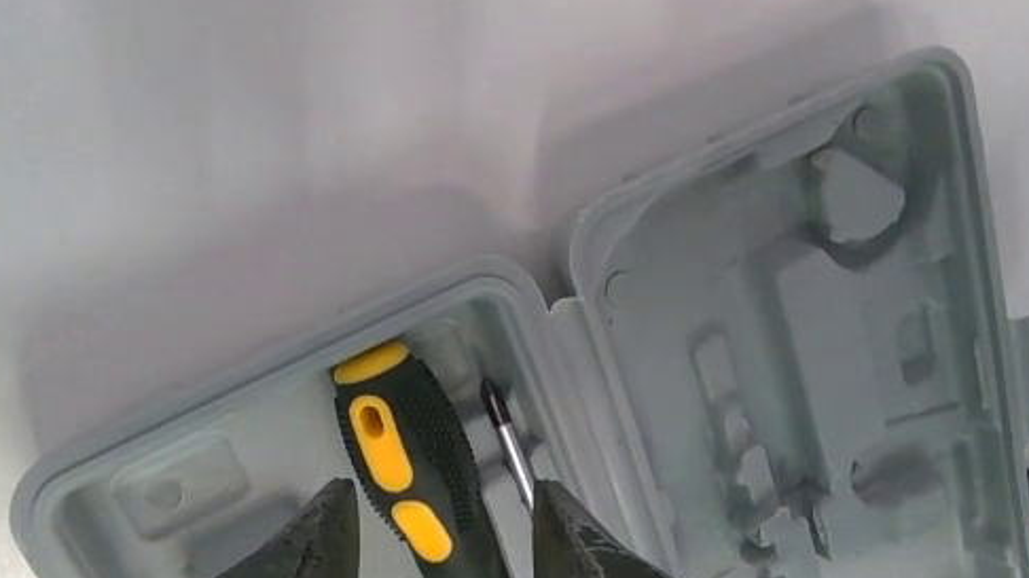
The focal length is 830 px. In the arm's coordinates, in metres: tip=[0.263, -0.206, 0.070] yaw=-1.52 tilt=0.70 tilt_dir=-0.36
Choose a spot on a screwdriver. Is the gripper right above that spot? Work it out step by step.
Screwdriver: pixel (403, 435)
Where the gripper would land: (397, 452)
Error right in the image ~ 0.002 m
Error up in the image ~ 0.004 m
Image right, in the arm's axes = (cos(yaw), sin(yaw)) = (cos(-1.52), sin(-1.52)) = (0.051, -0.999)
Image up, in the arm's axes = (-sin(yaw), cos(yaw)) = (0.999, 0.051)
Move = error right * image right + error up * image up = 0.002 * (0.051, -0.999) + 0.004 * (0.999, 0.051) = (0.004, -0.002) m
Target = tip + move = (0.263, -0.206) + (0.004, -0.002) = (0.267, -0.208) m
Distance to move = sqrt(0.004**2 + (-0.002)**2) = 0.004 m
Lined up (within 0.02 m)? 0.004 < 0.02, so yes
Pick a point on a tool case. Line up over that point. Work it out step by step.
Tool case: pixel (784, 386)
Where the gripper would land: (397, 452)
Error right in the image ~ 0.115 m
Error up in the image ~ 0.002 m
Image right, in the arm's axes = (cos(yaw), sin(yaw)) = (cos(-1.52), sin(-1.52)) = (0.051, -0.999)
Image up, in the arm's axes = (-sin(yaw), cos(yaw)) = (0.999, 0.051)
Move = error right * image right + error up * image up = 0.115 * (0.051, -0.999) + 0.002 * (0.999, 0.051) = (0.008, -0.115) m
Target = tip + move = (0.263, -0.206) + (0.008, -0.115) = (0.271, -0.321) m
Distance to move = sqrt(0.008**2 + (-0.115)**2) = 0.115 m
Already lined up (within 0.02 m)? 0.115 >= 0.02, so no
